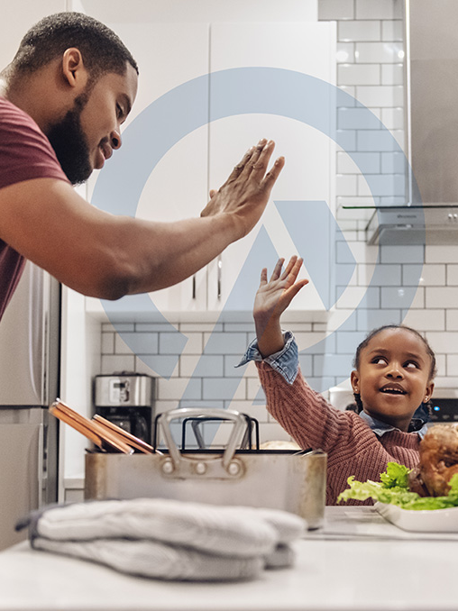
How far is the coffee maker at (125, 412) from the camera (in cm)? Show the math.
Edge pixels: (144, 373), (144, 441)
True size ≈ 25.3 cm
Apparent size = 441 - 373 = 68 px
Focal length ≈ 800 px
Distance from the camera = focal length · true size / apparent size = 800 · 25.3 / 68 = 297.6 cm
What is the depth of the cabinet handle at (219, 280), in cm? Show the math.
Edge pixels: (219, 256), (219, 300)
True size ≈ 15.5 cm
Apparent size = 300 - 256 = 44 px
Distance from the camera = focal length · true size / apparent size = 800 · 15.5 / 44 = 281.8 cm
